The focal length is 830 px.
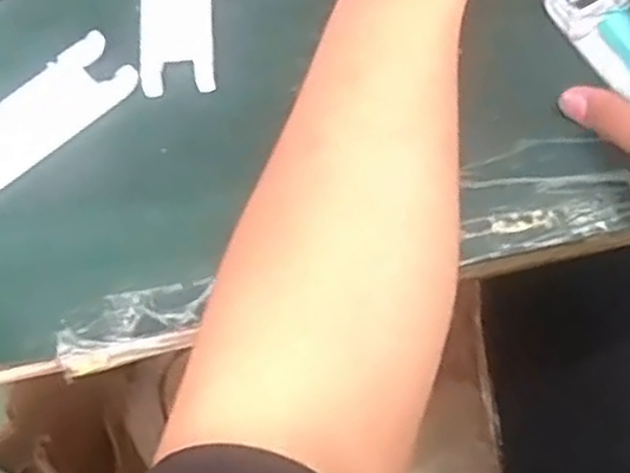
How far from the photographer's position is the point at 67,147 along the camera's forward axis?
44.2 cm

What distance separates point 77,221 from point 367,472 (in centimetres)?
20.2

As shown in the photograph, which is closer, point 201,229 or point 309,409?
point 309,409

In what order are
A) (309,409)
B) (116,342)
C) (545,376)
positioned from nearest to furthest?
(309,409) → (116,342) → (545,376)

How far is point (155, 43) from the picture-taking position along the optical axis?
45.4 centimetres

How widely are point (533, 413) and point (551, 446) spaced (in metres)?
0.024

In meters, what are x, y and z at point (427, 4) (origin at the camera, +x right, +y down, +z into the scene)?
(0.054, -0.111, 0.388)

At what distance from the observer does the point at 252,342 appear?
342mm

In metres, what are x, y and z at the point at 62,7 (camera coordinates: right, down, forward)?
(-0.144, -0.131, 0.468)

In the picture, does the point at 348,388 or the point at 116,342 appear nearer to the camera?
the point at 348,388

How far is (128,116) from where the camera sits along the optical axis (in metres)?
0.448

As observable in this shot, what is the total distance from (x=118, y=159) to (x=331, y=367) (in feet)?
0.587

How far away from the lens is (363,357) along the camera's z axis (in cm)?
35.1

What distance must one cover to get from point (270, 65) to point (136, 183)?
0.100 metres

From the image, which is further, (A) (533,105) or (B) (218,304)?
(A) (533,105)

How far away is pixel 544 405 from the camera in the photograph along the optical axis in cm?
57.2

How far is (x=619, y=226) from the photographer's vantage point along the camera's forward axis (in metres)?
0.427

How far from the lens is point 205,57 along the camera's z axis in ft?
1.491

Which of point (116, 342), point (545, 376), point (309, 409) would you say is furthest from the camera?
point (545, 376)

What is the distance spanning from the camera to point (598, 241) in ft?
1.408

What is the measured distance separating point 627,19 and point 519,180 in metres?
0.113

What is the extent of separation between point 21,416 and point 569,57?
44.8 centimetres

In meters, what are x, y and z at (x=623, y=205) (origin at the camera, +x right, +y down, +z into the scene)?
(0.163, -0.017, 0.432)
